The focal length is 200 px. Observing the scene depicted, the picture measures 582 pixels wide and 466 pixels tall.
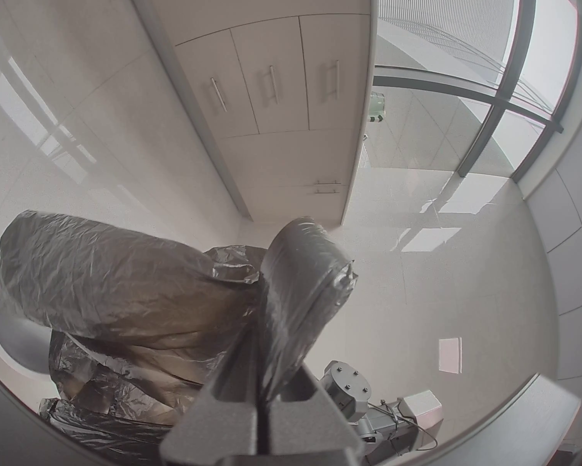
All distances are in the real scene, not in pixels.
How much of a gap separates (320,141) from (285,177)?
0.980ft

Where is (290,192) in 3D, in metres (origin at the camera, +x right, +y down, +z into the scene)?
(0.002, -0.244, 1.193)

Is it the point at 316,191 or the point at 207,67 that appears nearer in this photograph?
the point at 207,67

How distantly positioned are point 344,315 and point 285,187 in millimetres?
843

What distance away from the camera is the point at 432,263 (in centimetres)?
127.0

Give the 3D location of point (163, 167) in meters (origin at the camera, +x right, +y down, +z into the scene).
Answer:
(-0.488, -0.251, 0.644)

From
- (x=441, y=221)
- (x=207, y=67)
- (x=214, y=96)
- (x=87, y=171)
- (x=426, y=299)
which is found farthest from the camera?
(x=441, y=221)

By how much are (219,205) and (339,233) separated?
84.9 cm

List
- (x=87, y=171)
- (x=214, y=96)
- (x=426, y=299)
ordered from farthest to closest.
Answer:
(x=426, y=299) → (x=214, y=96) → (x=87, y=171)

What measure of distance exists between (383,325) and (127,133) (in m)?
1.533

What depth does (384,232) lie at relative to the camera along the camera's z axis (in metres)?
1.415

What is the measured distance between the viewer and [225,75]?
1.888ft

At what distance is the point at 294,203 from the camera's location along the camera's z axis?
1285 millimetres

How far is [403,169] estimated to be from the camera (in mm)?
1668

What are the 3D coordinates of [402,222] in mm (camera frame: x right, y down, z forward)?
(851, -74, 1442)

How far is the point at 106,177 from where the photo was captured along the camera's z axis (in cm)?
40.1

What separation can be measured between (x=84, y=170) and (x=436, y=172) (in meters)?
2.364

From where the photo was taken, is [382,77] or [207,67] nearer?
[207,67]

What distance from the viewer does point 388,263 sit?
1.304 meters

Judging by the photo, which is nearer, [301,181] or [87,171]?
[87,171]

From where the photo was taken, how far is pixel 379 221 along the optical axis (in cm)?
146.0

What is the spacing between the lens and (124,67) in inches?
14.54

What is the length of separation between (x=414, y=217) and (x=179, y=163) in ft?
5.316
